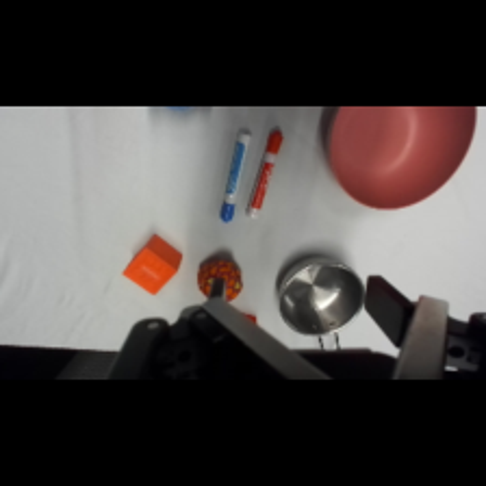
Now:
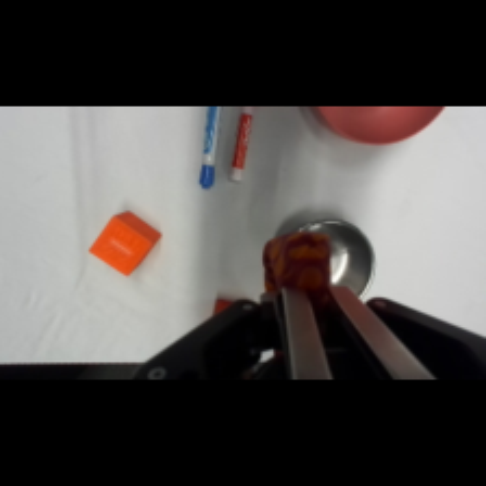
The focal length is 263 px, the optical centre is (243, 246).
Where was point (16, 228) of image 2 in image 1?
[54, 241]
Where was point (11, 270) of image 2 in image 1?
[49, 274]
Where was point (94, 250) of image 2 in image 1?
[127, 273]
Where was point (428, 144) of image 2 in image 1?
[429, 199]
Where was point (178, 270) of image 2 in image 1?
[195, 285]
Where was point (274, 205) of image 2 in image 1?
[284, 239]
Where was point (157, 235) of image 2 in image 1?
[179, 257]
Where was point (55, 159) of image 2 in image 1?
[92, 185]
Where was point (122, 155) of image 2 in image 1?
[153, 186]
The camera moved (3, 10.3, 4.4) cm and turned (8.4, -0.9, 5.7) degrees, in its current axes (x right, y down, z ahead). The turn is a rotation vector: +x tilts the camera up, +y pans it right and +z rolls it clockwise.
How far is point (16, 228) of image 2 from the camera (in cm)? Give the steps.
Same point in image 1: (54, 241)
Lens distortion: small
Corrected for the turn = (54, 241) rotated by (-8.4, 0.9, -5.7) degrees = (60, 298)
Parallax in y = 298 - 228 = 70 px
Pixels from centre = 298 - 246 = 52 px
Depth = (focal length * move down - pixels from centre * move ahead) / parallax = (263 * 10.3 - 52 * 4.4) / 70 = (2708.9 - 228.8) / 70 = 2480.1 / 70 = 35.4 cm
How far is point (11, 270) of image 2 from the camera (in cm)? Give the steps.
Same point in image 1: (49, 274)
Lens distortion: small
Corrected for the turn = (49, 274) rotated by (-8.4, 0.9, -5.7) degrees = (55, 333)
Parallax in y = 333 - 270 = 63 px
Pixels from centre = 333 - 246 = 87 px
Depth = (focal length * move down - pixels from centre * move ahead) / parallax = (263 * 10.3 - 87 * 4.4) / 63 = (2708.9 - 382.8) / 63 = 2326.1 / 63 = 36.9 cm
